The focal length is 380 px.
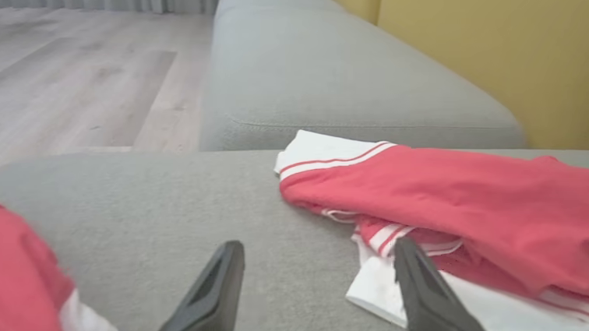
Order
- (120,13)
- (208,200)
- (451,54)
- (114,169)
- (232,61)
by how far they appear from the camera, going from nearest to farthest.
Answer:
(208,200) < (114,169) < (232,61) < (451,54) < (120,13)

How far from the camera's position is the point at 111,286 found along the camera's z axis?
0.226 m

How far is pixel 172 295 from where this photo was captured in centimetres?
22.1

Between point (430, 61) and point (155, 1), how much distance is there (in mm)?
3098

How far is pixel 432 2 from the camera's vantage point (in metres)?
1.125

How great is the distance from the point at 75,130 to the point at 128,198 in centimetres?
116.2

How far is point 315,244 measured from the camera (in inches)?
10.38

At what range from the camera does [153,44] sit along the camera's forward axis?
8.091 feet

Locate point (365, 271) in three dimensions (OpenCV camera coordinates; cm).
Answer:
(4.4, 6.6, 23.0)

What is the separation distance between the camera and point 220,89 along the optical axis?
0.688 m

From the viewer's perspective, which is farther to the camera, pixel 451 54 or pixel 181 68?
pixel 181 68

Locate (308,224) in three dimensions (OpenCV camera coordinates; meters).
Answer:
(0.011, 0.045, 0.286)

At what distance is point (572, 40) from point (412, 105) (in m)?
0.288

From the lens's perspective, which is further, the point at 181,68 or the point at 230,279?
the point at 181,68

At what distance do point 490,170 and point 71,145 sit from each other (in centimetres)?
125.3

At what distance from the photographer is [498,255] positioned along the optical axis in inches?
7.92

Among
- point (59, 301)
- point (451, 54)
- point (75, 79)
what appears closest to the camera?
point (59, 301)

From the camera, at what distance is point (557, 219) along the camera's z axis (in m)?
0.220

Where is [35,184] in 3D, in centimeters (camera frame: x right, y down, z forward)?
(-22.7, 1.7, 34.2)

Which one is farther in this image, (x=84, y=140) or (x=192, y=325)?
(x=84, y=140)

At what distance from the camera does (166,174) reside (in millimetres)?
364

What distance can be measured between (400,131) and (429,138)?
0.053 meters

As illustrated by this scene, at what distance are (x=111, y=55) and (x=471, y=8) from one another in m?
1.874
